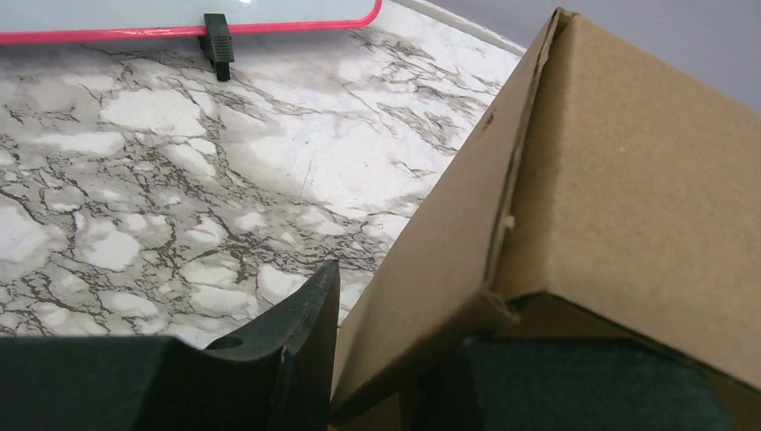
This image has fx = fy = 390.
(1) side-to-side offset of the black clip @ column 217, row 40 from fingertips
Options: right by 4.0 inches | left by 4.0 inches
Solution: left by 4.0 inches
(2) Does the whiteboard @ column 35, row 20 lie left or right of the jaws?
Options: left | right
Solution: left
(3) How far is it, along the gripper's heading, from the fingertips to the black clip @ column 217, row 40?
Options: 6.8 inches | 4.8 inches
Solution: 6.8 inches
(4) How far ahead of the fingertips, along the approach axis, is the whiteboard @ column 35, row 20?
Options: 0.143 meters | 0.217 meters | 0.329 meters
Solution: 0.143 meters
